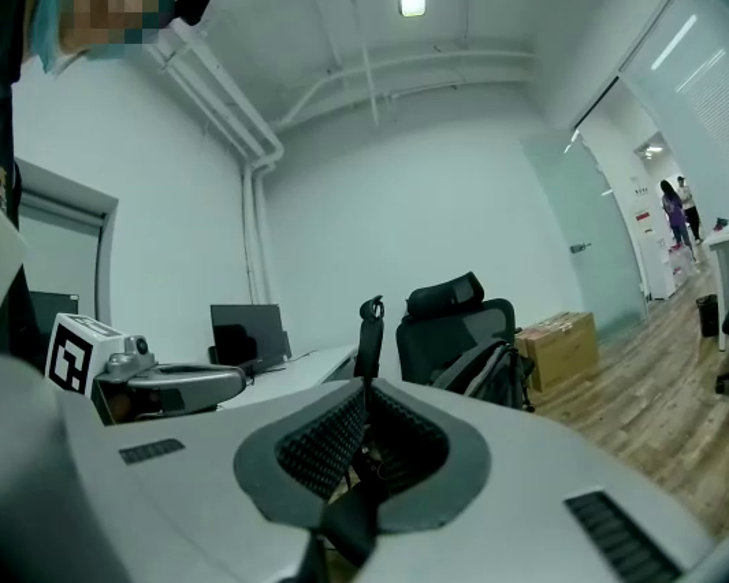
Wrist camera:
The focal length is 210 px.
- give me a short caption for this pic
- gripper's view of a white-walled office
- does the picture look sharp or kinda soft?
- it's kinda soft, with a wide fisheye distortion and a cool greenish tint.
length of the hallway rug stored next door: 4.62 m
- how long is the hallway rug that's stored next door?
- the hallway rug is 4.62 m long.
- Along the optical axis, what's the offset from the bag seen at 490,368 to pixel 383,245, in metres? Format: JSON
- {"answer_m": 1.57}
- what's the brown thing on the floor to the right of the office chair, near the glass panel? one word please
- box
